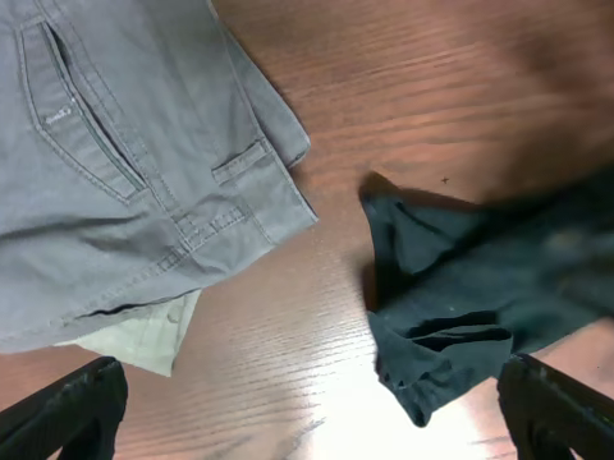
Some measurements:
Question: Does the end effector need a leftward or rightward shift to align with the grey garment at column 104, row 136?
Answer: Left, as far as I can tell.

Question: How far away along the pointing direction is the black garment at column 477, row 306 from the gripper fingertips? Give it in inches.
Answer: Approximately 7.6 inches.

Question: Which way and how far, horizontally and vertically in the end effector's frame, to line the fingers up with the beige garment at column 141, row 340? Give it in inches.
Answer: It's 5.4 inches left and 5.9 inches down in the gripper's frame.

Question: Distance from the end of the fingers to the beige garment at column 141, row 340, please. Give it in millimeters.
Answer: The beige garment at column 141, row 340 is 275 millimeters away.

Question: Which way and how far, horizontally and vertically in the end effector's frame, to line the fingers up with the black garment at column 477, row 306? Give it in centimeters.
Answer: Shift 12.7 centimeters right and 12.2 centimeters down.

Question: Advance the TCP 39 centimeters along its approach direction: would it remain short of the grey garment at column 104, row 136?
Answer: No.

